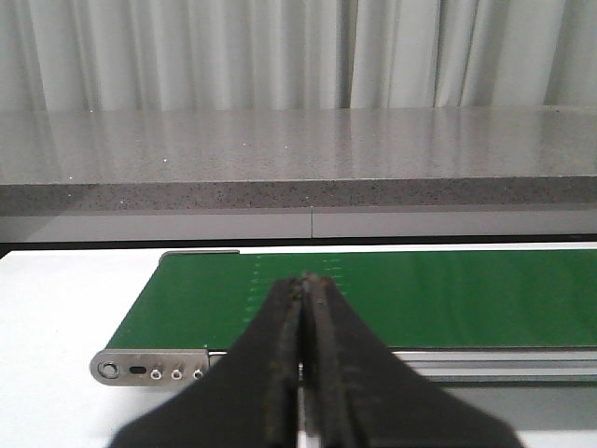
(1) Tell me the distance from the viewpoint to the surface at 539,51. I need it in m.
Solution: approximately 1.106 meters
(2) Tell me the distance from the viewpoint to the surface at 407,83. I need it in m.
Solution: approximately 1.115 meters
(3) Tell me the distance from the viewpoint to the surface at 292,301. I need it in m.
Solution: approximately 0.106 meters
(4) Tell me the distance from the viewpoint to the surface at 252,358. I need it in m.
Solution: approximately 0.079 meters
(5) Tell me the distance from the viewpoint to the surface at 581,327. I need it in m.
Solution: approximately 0.336 meters
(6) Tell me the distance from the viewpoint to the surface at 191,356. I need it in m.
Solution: approximately 0.316 meters
